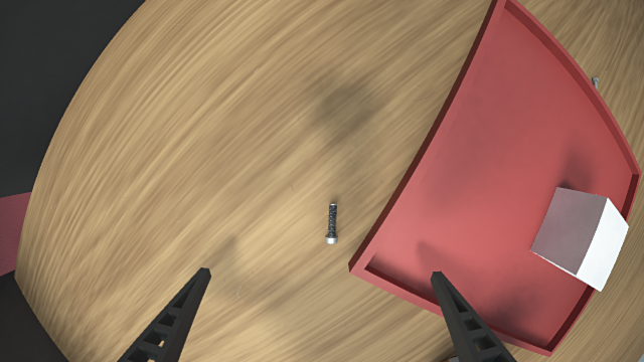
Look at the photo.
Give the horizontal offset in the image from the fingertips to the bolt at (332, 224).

right by 0.6 centimetres

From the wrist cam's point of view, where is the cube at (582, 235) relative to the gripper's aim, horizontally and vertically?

right by 16.8 centimetres; up by 1.4 centimetres

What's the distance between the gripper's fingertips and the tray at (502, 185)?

13.3 centimetres

